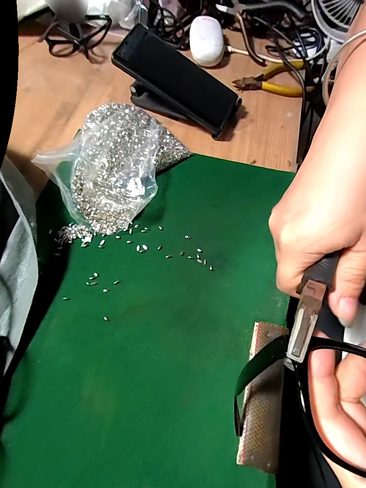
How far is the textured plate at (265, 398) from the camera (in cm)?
23.3
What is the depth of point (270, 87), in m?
0.392
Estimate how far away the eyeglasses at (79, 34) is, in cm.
41.4
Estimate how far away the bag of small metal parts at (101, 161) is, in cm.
31.6
